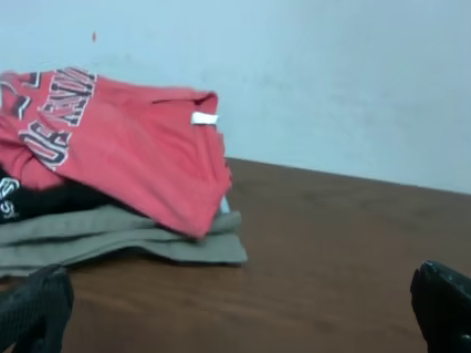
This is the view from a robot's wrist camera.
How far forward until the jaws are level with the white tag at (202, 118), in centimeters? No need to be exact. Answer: 29 centimeters
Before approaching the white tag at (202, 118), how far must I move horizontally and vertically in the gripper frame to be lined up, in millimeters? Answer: Left 44 millimeters and down 65 millimeters
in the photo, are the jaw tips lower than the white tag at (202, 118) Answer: Yes
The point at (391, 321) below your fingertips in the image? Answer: Yes
